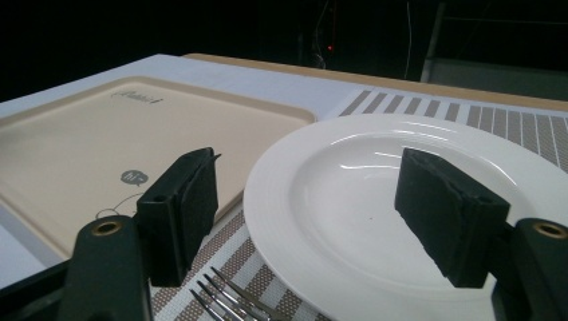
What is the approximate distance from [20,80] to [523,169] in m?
0.80

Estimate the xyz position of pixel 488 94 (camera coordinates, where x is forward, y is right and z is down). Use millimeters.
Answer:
(421, 298, -96)

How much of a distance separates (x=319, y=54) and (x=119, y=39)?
1364mm

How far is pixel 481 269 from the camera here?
73mm

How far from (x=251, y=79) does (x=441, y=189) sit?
0.45 meters

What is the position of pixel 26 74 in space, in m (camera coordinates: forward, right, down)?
(0.582, -0.518, -0.174)

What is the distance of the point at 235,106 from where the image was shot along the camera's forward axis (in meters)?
0.39

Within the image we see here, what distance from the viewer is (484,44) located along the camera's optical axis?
1.35m

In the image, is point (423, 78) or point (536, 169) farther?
point (423, 78)

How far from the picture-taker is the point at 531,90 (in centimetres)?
130.0

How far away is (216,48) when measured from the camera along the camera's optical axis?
130.1 cm

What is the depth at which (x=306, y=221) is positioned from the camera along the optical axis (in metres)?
0.19

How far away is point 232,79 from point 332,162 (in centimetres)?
31.4

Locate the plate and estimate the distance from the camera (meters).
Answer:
(348, 194), 0.225 meters

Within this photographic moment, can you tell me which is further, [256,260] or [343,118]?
[343,118]

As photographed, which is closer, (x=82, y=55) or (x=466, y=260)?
(x=466, y=260)

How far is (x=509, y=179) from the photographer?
199mm

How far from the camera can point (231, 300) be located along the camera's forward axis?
0.17m
